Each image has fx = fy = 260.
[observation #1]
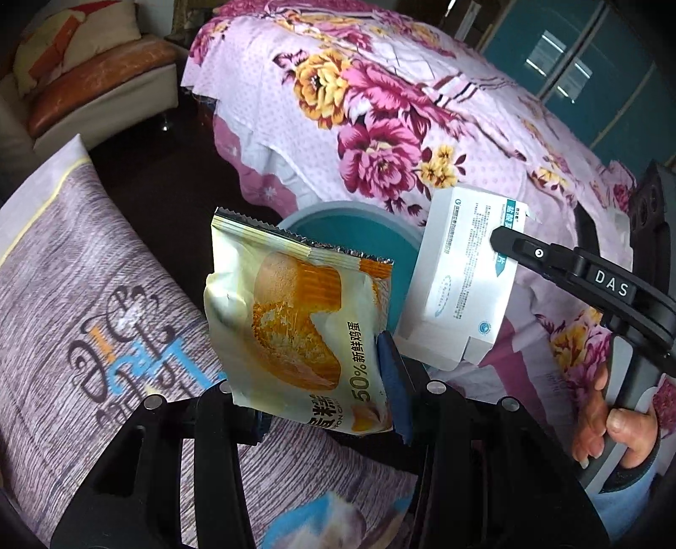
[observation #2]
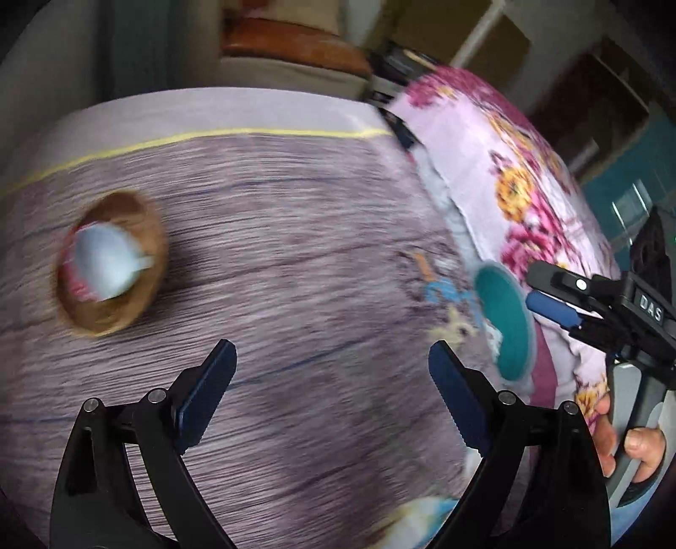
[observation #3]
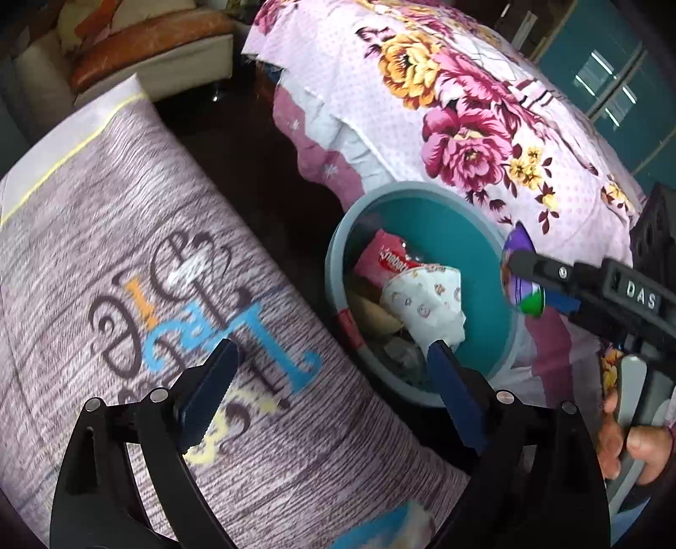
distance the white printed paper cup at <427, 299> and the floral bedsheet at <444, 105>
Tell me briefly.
Just about 0.244 m.

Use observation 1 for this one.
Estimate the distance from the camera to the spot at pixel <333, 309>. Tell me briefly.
About 0.090 m.

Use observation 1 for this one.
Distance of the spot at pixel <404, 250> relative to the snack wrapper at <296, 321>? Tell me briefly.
Somewhere around 0.284 m.

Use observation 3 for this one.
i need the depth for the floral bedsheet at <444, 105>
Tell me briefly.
The depth is 0.241 m.

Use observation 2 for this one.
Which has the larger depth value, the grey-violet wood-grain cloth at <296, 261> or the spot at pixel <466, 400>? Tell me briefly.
Probably the grey-violet wood-grain cloth at <296, 261>.

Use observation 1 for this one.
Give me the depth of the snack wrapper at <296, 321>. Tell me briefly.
Somewhere near 0.083 m.

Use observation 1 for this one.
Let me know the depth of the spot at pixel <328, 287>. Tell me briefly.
Roughly 0.090 m.

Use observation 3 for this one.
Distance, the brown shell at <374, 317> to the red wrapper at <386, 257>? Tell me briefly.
Straight line: 0.100 m.

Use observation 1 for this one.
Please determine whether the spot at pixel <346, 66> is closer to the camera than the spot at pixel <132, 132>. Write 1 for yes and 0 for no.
1

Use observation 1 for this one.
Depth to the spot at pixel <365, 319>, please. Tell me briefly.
Its depth is about 0.095 m.

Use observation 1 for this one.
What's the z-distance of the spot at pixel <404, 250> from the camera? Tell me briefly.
Its depth is about 0.340 m.

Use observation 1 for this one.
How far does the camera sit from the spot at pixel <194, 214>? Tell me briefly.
I'd estimate 0.776 m.

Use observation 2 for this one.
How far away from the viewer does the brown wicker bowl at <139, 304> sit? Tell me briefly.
0.120 m or so.

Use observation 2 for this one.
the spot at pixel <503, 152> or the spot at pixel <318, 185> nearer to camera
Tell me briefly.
The nearer one is the spot at pixel <318, 185>.

